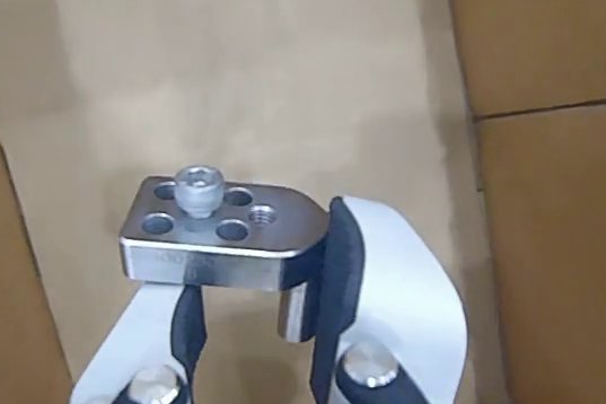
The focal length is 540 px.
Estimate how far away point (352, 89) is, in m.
0.244
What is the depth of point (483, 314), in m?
0.261
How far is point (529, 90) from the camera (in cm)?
19.2
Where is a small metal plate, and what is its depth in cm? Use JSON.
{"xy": [265, 234], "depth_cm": 10.8}
